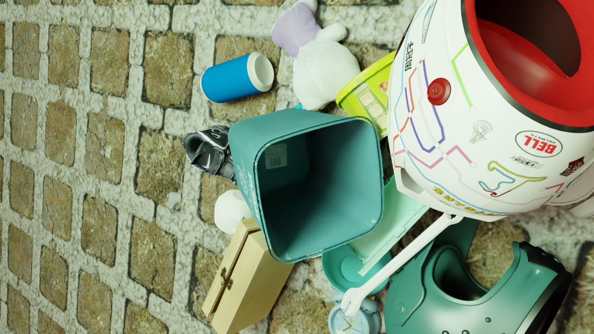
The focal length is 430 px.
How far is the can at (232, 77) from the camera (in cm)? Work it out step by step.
Opposite edges: (200, 86), (273, 67)
Physical span ≈ 15.3 cm
Apparent span = sqrt((273 - 200)^2 + (86 - 67)^2) = 75 px
Distance from the camera = focal length * physical span / apparent span = 430 * 15.3 / 75 = 87.7 cm
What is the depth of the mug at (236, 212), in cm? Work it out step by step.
Opposite edges: (218, 197), (236, 228)
Physical span ≈ 7.4 cm
Apparent span = sqrt((236 - 218)^2 + (228 - 197)^2) = 36 px
Distance from the camera = focal length * physical span / apparent span = 430 * 7.4 / 36 = 88.4 cm
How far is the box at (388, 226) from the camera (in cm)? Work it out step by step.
Opposite edges: (423, 204), (358, 273)
Physical span ≈ 15.2 cm
Apparent span = sqrt((423 - 358)^2 + (273 - 204)^2) = 95 px
Distance from the camera = focal length * physical span / apparent span = 430 * 15.2 / 95 = 68.8 cm
